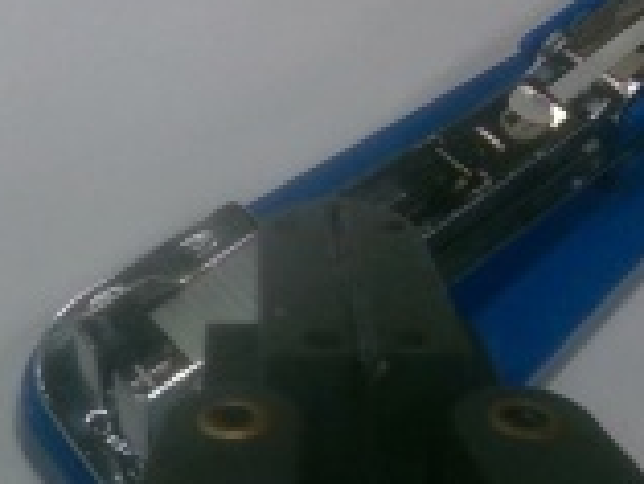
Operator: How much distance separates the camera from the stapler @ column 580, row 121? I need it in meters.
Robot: roughly 0.152 meters
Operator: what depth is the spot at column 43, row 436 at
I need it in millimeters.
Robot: roughly 131 millimeters
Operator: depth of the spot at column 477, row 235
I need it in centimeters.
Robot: roughly 14.2 centimeters
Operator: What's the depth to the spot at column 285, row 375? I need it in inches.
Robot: roughly 3.0 inches
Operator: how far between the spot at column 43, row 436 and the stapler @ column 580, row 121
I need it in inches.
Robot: roughly 3.9 inches
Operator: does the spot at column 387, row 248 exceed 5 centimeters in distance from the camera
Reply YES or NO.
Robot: YES
